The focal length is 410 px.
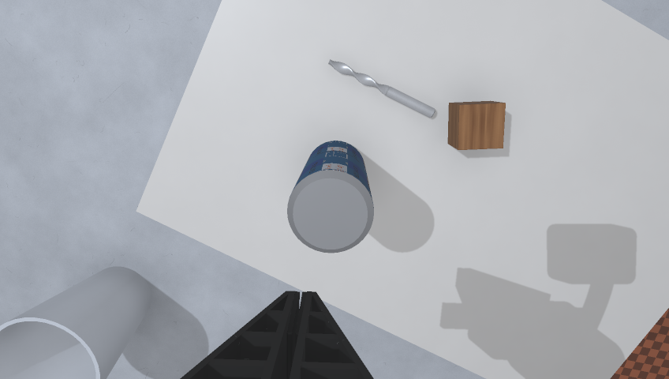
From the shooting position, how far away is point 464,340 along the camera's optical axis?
41.8 cm

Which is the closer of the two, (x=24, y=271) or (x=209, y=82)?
(x=209, y=82)

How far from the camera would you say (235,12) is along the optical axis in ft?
1.132

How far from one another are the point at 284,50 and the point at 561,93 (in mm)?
241

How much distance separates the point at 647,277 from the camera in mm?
395

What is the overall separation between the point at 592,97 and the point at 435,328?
0.257 m

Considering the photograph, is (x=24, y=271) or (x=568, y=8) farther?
(x=24, y=271)

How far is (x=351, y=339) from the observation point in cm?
42.2

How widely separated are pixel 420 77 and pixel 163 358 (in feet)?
1.253

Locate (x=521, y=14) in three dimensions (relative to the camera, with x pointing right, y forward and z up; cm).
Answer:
(15.4, 33.9, 14.4)

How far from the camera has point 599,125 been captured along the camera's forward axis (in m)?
0.360

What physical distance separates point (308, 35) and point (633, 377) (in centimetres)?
164.7

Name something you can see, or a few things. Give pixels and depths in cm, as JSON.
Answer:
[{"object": "cup", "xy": [84, 315], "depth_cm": 31.8}, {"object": "cube", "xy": [476, 125], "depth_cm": 32.7}, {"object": "can", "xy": [331, 199], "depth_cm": 24.4}]

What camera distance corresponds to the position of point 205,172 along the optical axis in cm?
38.1

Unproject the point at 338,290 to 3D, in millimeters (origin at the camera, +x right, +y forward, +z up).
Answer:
(4, 408, -100)

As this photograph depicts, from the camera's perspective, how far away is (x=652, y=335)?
1343 millimetres

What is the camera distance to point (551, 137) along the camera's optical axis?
364 mm

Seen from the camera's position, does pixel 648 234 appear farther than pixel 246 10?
Yes
